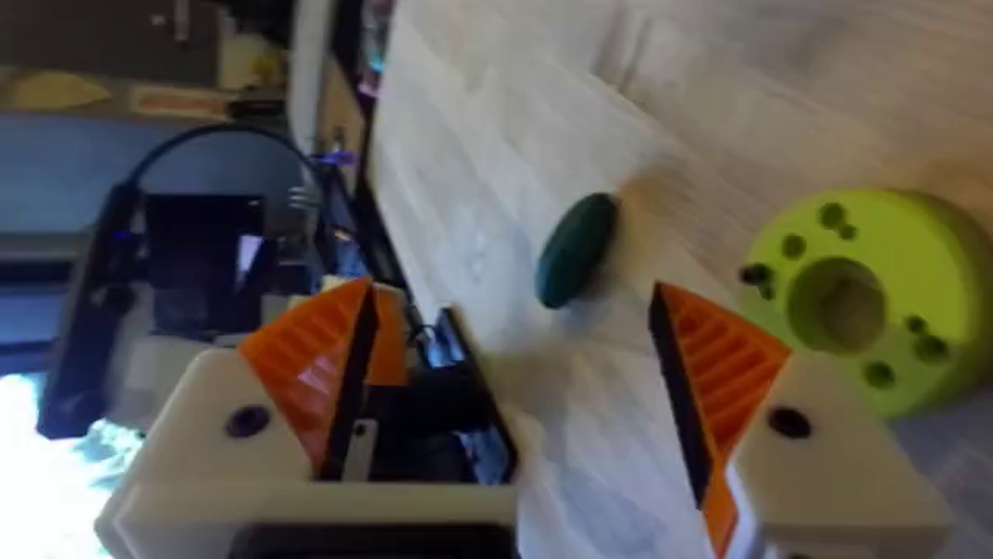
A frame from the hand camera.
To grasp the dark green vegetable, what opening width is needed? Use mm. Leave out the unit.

37

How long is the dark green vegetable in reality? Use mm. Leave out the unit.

87

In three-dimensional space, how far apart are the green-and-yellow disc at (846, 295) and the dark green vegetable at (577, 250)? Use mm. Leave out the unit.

160

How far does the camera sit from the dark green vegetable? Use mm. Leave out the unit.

354

